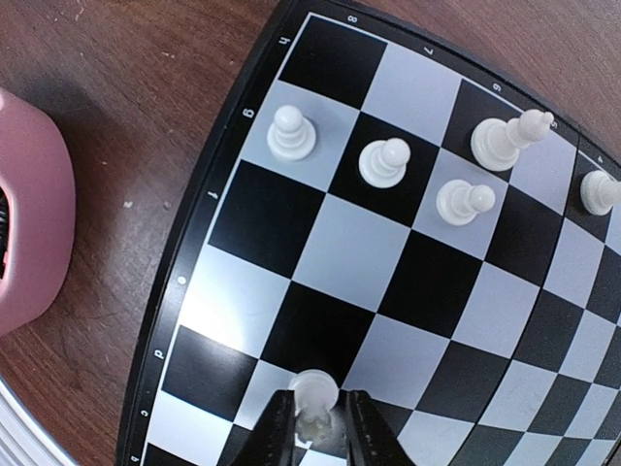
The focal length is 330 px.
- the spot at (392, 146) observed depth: 0.09 metres
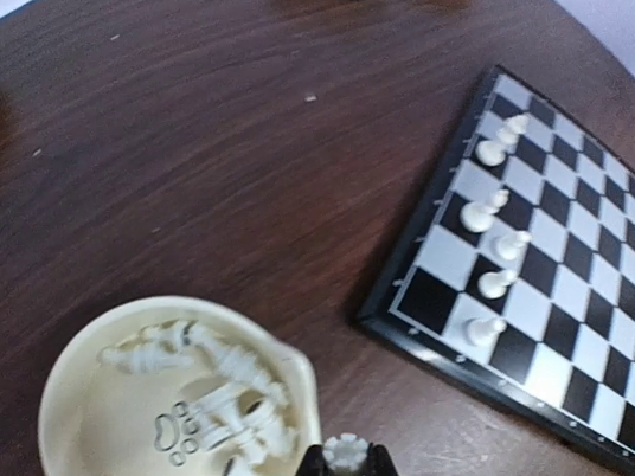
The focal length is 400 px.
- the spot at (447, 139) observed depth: 0.29 metres
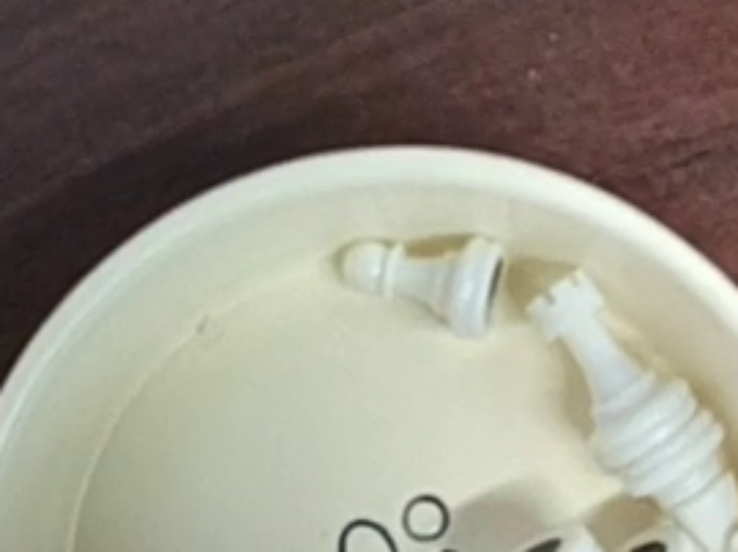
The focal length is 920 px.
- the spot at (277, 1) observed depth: 0.17 metres
